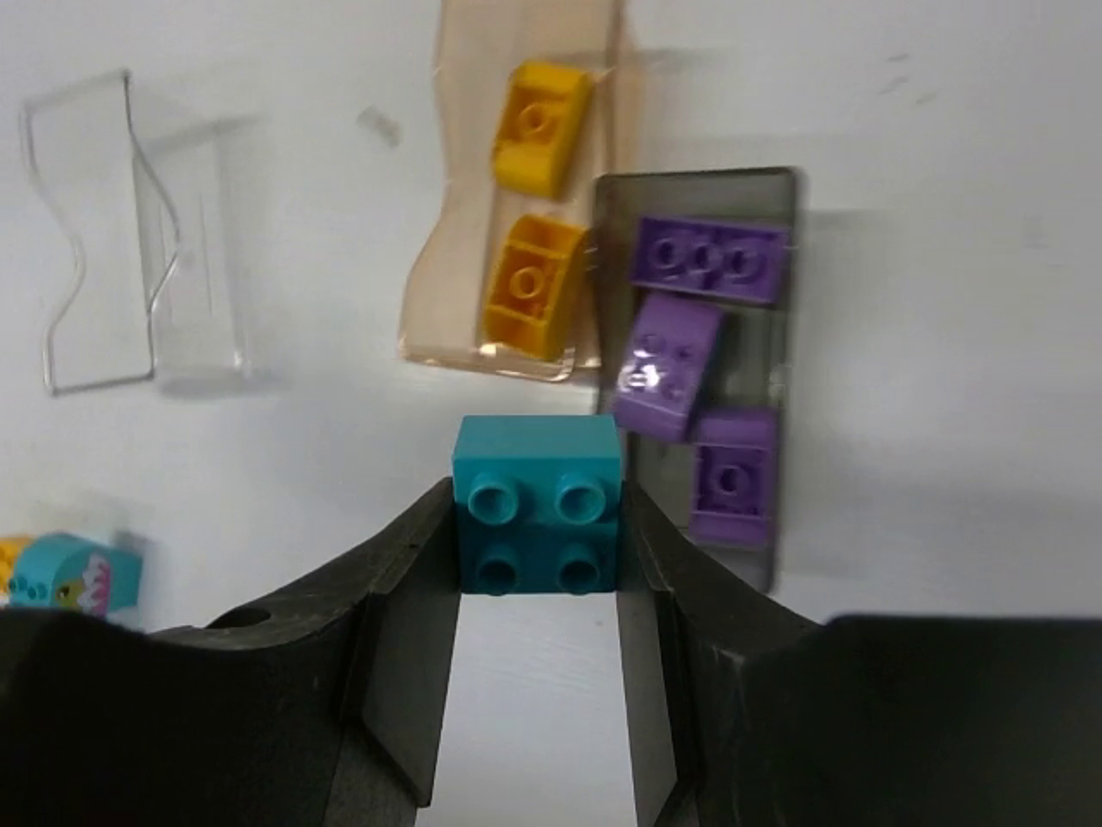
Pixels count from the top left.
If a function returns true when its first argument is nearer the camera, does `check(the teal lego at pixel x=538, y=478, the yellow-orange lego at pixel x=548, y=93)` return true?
yes
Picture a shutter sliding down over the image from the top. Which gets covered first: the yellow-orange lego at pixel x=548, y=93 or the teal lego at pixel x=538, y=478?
the yellow-orange lego
